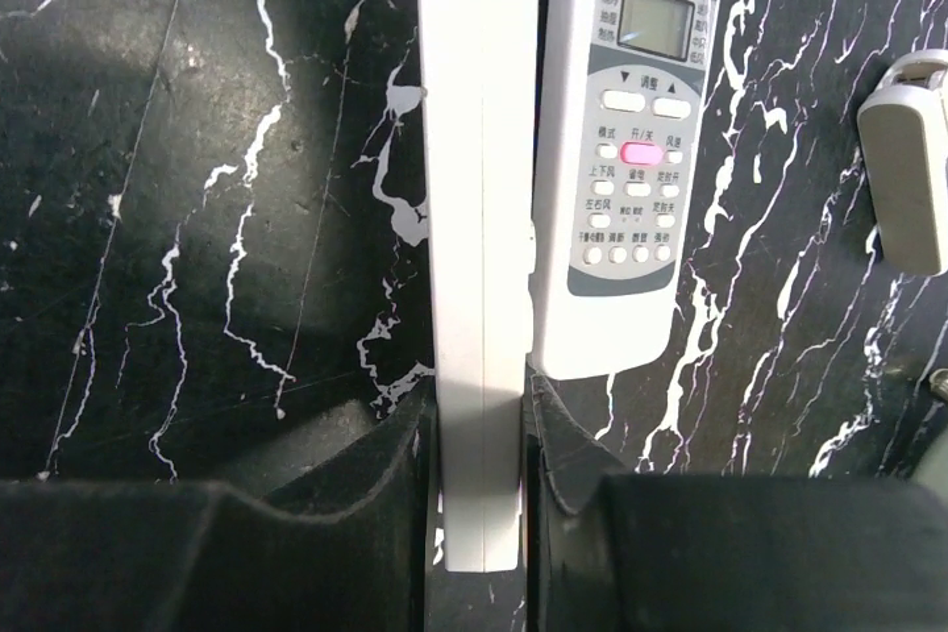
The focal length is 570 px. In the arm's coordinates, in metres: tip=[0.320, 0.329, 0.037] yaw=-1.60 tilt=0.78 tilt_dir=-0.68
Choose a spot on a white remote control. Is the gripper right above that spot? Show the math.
White remote control: pixel (626, 55)
Where the gripper would land: (447, 364)
Error right in the picture ≈ 0.048 m
Error up in the picture ≈ 0.084 m
Picture right, in the arm's axes = (cos(yaw), sin(yaw)) = (cos(-1.60), sin(-1.60)) = (-0.029, -1.000)
Picture up, in the arm's axes = (-sin(yaw), cos(yaw)) = (1.000, -0.029)
Move = error right · picture right + error up · picture up = 0.048 · (-0.029, -1.000) + 0.084 · (1.000, -0.029) = (0.083, -0.050) m
Goal = tip + move = (0.320, 0.329) + (0.083, -0.050) = (0.403, 0.279) m
Length of the move = √(0.083² + (-0.050)²) = 0.097 m
Lined up (within 0.02 m)? 0.097 ≥ 0.02, so no
